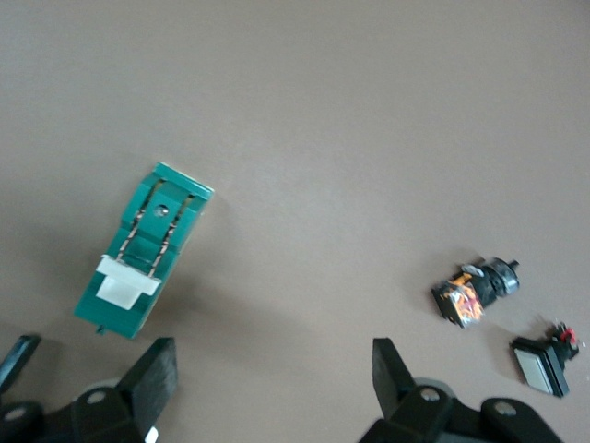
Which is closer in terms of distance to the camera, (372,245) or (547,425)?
(547,425)

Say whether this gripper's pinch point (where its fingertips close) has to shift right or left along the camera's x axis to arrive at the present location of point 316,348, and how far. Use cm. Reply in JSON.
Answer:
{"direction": "right", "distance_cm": 2.7}

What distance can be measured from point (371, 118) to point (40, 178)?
0.867 ft

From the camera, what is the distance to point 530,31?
34.8 cm

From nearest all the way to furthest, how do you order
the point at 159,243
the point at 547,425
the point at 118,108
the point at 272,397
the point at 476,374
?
1. the point at 547,425
2. the point at 159,243
3. the point at 118,108
4. the point at 272,397
5. the point at 476,374

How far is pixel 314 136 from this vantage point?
11.84 inches

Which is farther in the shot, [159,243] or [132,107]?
[132,107]

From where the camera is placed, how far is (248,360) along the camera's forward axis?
0.956 feet

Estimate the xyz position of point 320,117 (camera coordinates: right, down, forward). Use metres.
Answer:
(0.019, -0.089, 0.301)

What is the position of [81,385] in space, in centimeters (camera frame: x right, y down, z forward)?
(-16.1, 12.1, 26.4)

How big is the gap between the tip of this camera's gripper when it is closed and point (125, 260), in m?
0.129

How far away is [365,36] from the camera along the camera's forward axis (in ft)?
1.014

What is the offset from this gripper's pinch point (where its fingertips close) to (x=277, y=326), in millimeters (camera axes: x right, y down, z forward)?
(-5, 26, 133)

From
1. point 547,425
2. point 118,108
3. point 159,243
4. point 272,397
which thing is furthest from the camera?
point 272,397

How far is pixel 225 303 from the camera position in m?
0.286

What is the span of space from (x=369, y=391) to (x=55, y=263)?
275mm

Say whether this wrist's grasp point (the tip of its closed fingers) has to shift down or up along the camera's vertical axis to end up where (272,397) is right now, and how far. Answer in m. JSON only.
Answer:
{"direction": "down", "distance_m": 0.086}

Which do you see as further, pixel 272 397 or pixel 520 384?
pixel 520 384

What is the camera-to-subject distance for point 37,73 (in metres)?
0.254

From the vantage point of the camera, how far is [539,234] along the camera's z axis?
1.165 ft

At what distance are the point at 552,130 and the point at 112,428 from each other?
43.0 cm

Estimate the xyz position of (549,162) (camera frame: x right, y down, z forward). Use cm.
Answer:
(25.5, -6.0, 35.6)

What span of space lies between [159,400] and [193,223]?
5.01 inches

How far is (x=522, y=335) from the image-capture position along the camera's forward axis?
1.155 ft

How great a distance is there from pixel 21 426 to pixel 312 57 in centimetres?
29.4

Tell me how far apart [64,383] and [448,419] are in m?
0.276

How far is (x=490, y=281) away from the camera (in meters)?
0.310
